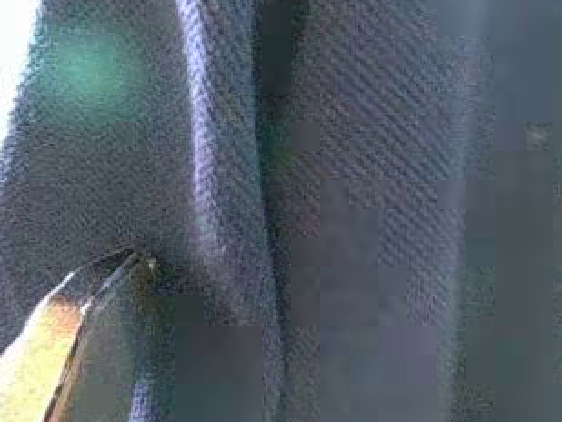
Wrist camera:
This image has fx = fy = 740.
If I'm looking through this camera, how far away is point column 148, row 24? Approx. 0.090 m.
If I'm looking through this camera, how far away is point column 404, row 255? Approx. 0.097 m.
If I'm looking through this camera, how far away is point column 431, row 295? Approx. 0.100 m.
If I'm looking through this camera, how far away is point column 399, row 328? Approx. 0.101 m.
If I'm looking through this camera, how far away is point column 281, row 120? Approx. 0.091 m.
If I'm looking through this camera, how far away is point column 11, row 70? Approx. 0.092 m.
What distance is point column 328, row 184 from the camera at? Approx. 0.093 m.
